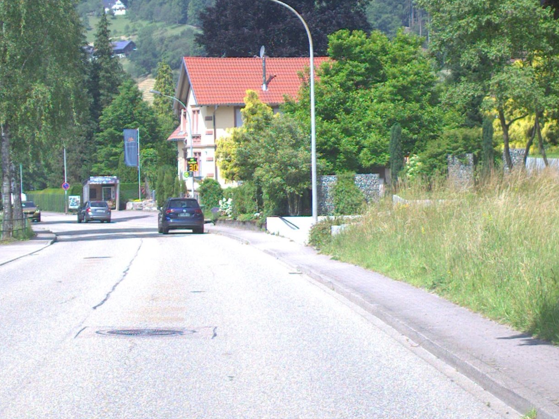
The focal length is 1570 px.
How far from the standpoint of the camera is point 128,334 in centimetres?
1715

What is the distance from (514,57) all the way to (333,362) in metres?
26.4

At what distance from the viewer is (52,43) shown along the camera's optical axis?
60.5 m

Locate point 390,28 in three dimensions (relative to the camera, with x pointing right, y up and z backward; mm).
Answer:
(5354, 8651, -75671)

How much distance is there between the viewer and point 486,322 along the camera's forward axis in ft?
56.1

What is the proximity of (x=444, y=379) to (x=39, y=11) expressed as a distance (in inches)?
1855

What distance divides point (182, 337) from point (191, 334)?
1.76 ft

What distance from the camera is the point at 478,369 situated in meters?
13.2

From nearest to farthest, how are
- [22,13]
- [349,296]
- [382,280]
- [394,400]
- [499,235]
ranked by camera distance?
1. [394,400]
2. [499,235]
3. [349,296]
4. [382,280]
5. [22,13]

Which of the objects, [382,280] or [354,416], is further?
[382,280]

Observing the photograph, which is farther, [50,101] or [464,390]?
[50,101]

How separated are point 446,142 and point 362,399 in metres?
52.8

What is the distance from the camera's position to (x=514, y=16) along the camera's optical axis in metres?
39.2

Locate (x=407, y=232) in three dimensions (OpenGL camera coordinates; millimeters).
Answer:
(2432, -434, -29829)

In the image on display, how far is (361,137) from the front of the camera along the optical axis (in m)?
71.5

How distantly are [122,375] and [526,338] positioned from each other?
424 centimetres

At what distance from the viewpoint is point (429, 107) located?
237 feet

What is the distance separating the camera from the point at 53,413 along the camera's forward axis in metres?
10.9

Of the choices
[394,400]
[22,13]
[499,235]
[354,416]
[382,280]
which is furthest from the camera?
[22,13]

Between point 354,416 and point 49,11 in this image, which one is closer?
point 354,416

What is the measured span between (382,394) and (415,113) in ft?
198

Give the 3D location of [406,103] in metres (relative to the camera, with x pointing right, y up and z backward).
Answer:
(5.81, 4.84, -72.08)

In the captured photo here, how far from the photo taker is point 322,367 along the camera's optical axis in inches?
546
